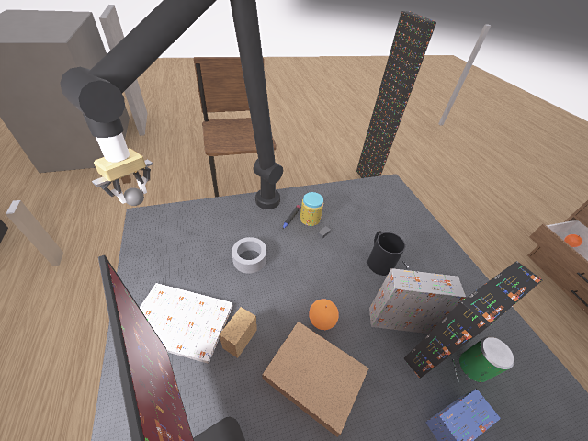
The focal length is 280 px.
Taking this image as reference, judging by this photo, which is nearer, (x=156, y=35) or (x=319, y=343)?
(x=156, y=35)

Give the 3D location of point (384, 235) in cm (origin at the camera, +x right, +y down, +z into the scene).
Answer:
(28.9, 4.8, 90.5)

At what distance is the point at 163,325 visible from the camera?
0.736 meters

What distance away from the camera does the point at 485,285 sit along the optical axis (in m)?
0.555

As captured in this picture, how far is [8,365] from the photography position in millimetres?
1239

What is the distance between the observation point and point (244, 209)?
1.087 m

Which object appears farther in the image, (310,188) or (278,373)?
(310,188)

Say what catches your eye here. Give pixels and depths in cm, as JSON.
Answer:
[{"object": "mug", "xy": [382, 257], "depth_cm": 86.5}, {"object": "box", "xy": [238, 332], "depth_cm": 67.2}]

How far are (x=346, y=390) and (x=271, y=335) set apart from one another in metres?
0.227

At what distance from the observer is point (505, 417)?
0.666 metres

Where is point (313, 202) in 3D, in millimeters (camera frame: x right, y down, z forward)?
(68, -62, 983)

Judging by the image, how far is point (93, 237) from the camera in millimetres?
1754

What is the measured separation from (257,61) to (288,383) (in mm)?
770

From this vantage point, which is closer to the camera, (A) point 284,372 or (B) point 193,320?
(A) point 284,372

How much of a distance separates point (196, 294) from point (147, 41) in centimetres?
60.7

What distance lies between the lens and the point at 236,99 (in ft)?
6.222

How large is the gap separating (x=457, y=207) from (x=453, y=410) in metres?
1.943

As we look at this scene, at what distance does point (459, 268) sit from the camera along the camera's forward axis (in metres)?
0.964
